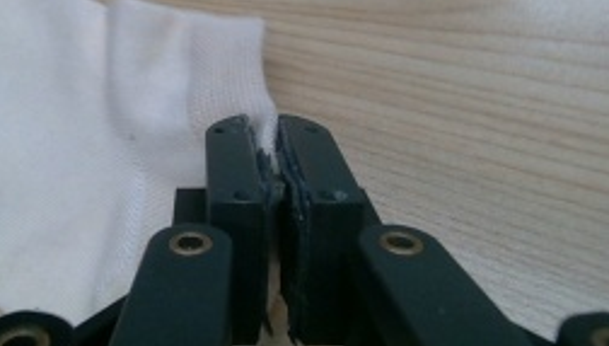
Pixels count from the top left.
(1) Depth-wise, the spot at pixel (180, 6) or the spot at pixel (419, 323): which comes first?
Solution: The spot at pixel (419, 323)
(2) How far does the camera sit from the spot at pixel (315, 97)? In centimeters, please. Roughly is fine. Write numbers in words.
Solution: Thirteen centimetres
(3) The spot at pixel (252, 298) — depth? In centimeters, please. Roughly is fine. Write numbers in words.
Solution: Eight centimetres
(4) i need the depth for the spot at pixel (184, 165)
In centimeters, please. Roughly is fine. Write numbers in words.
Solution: Eleven centimetres
